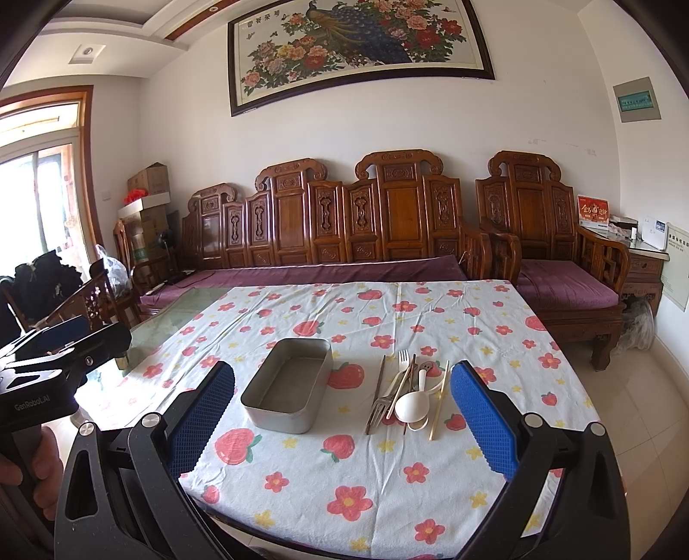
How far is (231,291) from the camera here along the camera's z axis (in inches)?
40.57

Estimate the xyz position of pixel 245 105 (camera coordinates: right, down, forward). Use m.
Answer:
(-0.697, -1.327, 1.466)

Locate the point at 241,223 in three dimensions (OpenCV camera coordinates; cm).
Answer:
(-72.4, -47.7, 175.6)

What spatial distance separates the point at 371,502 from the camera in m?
0.259

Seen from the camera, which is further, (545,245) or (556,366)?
(545,245)

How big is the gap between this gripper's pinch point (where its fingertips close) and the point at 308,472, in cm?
29.4

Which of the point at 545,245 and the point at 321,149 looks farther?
the point at 321,149

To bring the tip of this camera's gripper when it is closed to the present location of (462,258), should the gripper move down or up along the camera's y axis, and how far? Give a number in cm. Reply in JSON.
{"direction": "up", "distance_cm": 20.5}

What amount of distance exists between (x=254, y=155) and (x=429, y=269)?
1392 mm

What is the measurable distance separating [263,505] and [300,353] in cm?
34.7

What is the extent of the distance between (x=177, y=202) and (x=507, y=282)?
243.8cm

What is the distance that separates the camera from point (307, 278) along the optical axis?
141.0 centimetres

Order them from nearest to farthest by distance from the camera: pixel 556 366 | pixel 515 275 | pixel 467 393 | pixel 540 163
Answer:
1. pixel 467 393
2. pixel 556 366
3. pixel 515 275
4. pixel 540 163

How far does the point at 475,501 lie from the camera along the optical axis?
226 mm

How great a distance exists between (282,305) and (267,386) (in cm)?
39.3

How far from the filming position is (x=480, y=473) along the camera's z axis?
26.4 cm

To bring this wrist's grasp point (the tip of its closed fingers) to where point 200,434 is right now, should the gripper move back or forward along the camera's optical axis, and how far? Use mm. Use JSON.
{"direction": "back", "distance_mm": 53}

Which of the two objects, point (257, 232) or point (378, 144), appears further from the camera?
point (257, 232)

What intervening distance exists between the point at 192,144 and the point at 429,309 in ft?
7.105

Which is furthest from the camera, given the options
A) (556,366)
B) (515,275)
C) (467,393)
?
(515,275)

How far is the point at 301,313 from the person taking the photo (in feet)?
2.570

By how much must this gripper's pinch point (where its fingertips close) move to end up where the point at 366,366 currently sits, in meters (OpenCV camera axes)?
(0.047, 0.119, 0.398)

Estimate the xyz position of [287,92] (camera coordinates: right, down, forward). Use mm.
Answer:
(-373, -1319, 1377)

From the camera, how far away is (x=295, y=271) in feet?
5.050

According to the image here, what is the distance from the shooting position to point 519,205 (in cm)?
124.4

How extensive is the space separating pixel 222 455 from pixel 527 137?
196.6 centimetres

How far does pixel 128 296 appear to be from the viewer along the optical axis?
152.5cm
